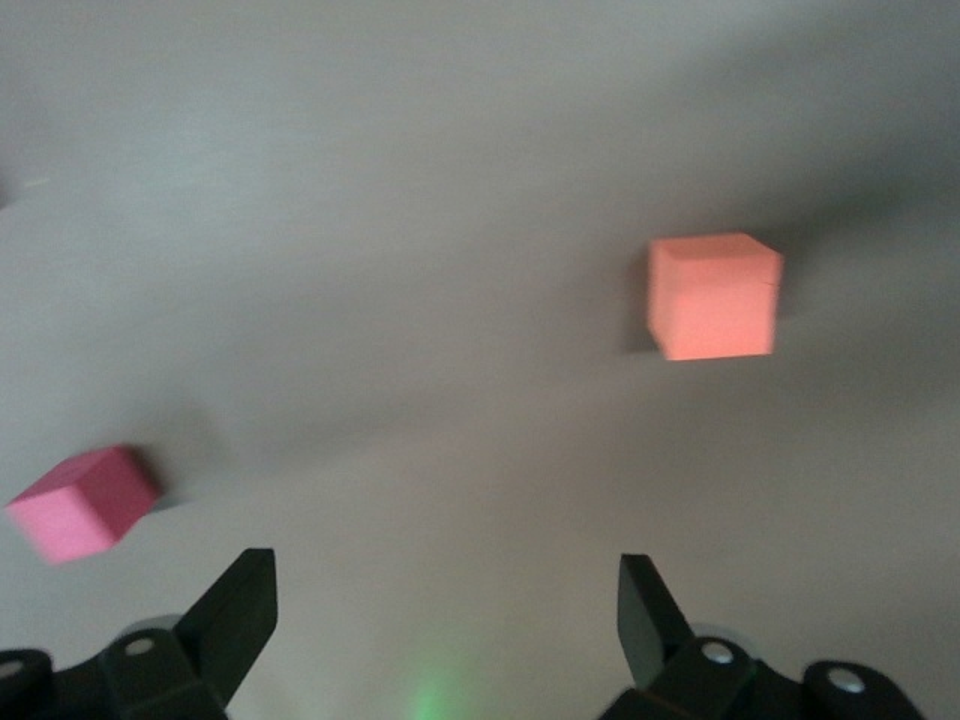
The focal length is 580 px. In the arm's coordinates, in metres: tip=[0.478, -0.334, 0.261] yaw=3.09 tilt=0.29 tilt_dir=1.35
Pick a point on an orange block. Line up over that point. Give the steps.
Orange block: at (714, 297)
Where the gripper would land: (488, 316)
Gap right in the picture ~ 0.135 m
Gap up in the picture ~ 0.029 m
Picture right, in the arm's axes = (cos(yaw), sin(yaw)) = (cos(3.09), sin(3.09)) = (-0.999, 0.052)
Picture up, in the arm's axes = (-sin(yaw), cos(yaw)) = (-0.052, -0.999)
Move = gap right * picture right + gap up * picture up = 0.135 * (-0.999, 0.052) + 0.029 * (-0.052, -0.999) = (-0.136, -0.022) m
Goal = tip + move = (0.478, -0.334) + (-0.136, -0.022) = (0.342, -0.356) m
Distance to move = sqrt((-0.136)**2 + (-0.022)**2) = 0.138 m
Lined up before moving (within 0.02 m)? 0.138 >= 0.02, so no
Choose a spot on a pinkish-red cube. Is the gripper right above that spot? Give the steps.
Pinkish-red cube: at (83, 501)
Where the gripper would land: (488, 316)
Gap right in the picture ~ -0.299 m
Gap up in the picture ~ -0.127 m
Picture right, in the arm's axes = (cos(yaw), sin(yaw)) = (cos(3.09), sin(3.09)) = (-0.999, 0.052)
Picture up, in the arm's axes = (-sin(yaw), cos(yaw)) = (-0.052, -0.999)
Move = gap right * picture right + gap up * picture up = -0.299 * (-0.999, 0.052) + (-0.127) * (-0.052, -0.999) = (0.305, 0.111) m
Goal = tip + move = (0.478, -0.334) + (0.305, 0.111) = (0.783, -0.223) m
Distance to move = sqrt(0.305**2 + 0.111**2) = 0.325 m
Lined up (within 0.02 m)? 0.325 >= 0.02, so no
